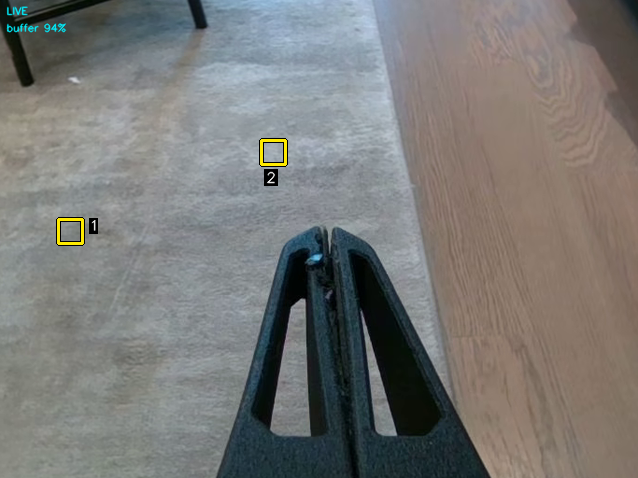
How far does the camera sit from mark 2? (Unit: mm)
about 1100 millimetres

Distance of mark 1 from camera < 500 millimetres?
no

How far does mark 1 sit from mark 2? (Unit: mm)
about 383 millimetres

